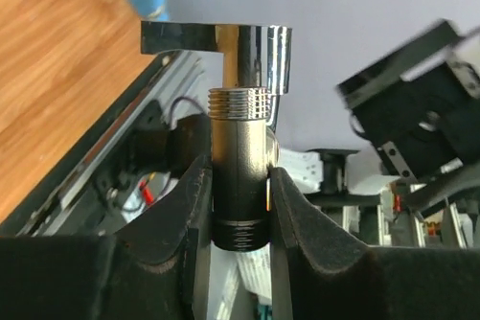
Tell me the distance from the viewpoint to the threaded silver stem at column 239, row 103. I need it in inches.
Roughly 4.8in.
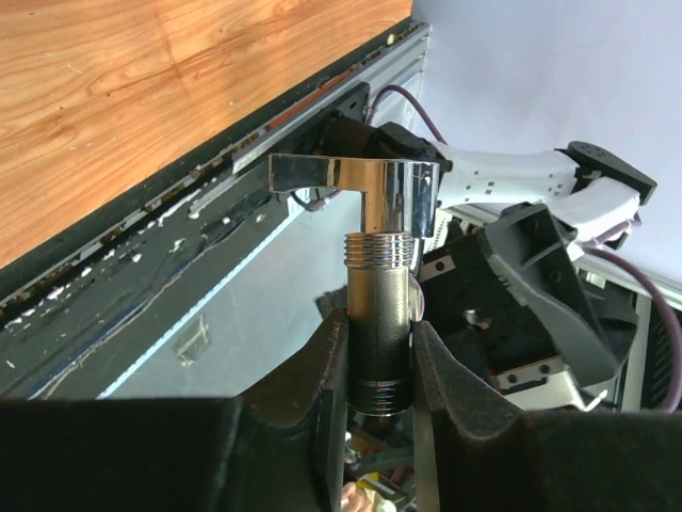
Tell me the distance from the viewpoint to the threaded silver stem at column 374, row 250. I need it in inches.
Roughly 4.8in.
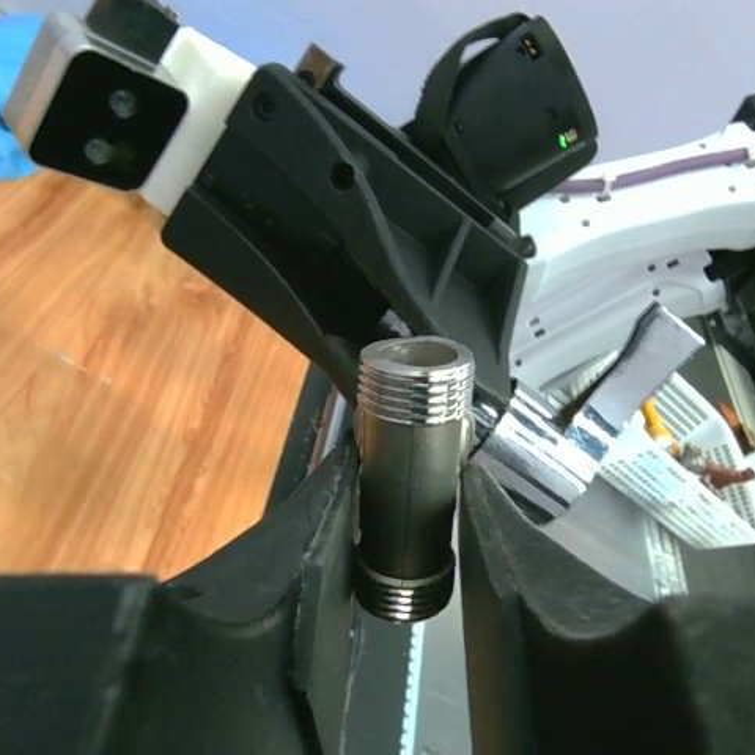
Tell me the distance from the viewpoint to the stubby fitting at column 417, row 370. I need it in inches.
Roughly 4.8in.
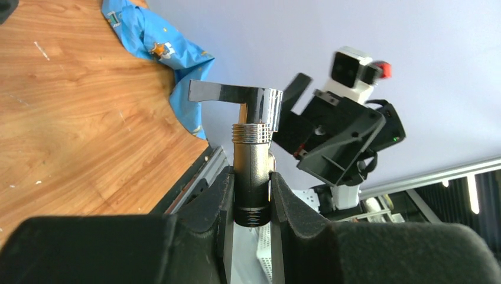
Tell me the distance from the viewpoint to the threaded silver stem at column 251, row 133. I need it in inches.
Roughly 4.9in.
